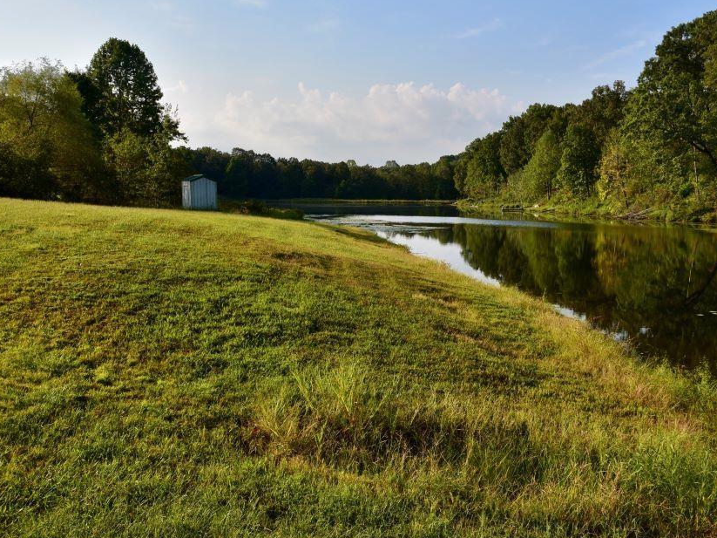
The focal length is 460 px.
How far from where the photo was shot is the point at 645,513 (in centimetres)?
509

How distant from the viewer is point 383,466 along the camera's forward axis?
237 inches

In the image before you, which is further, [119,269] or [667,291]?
[667,291]

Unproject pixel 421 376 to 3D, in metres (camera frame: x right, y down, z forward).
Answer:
(1.22, 2.05, 8.74)

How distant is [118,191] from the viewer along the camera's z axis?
132 ft

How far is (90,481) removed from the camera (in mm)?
5014

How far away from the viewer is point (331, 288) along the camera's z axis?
43.4ft

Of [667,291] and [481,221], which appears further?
[481,221]

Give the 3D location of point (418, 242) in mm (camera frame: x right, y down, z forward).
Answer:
(5680, -2387, 42763)

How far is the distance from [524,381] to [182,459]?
653 centimetres

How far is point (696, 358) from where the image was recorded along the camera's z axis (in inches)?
469

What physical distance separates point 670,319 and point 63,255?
62.6ft

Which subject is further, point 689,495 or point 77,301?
point 77,301

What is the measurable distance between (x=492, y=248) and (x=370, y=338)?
31935mm

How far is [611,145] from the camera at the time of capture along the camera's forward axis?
75.3 meters

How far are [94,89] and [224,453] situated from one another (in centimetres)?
7267

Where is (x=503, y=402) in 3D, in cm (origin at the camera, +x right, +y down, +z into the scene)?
(256, 235, 799)

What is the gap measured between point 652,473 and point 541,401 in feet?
9.00

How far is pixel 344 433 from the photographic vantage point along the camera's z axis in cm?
654

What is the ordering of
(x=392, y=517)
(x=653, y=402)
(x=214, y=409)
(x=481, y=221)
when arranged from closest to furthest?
(x=392, y=517) → (x=214, y=409) → (x=653, y=402) → (x=481, y=221)

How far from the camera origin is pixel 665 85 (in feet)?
189

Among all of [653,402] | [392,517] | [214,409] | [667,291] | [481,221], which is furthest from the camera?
[481,221]

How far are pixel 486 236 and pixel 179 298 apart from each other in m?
42.1
